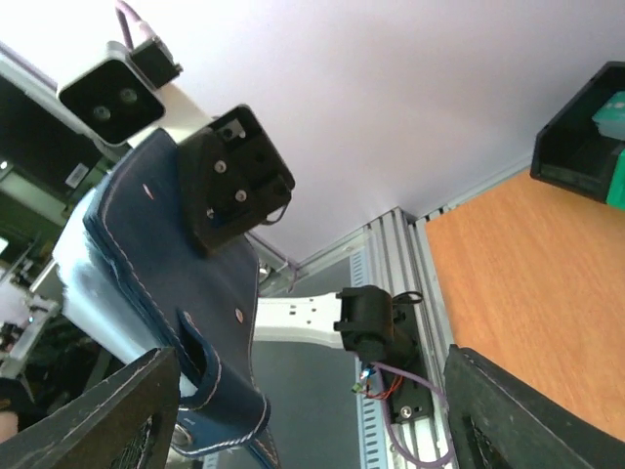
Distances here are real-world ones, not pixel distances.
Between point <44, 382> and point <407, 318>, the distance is 318.6 cm.
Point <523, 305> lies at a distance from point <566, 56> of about 38.2 cm.
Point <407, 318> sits 61.4 cm from the camera.
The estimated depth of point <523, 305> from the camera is 51.0 cm.
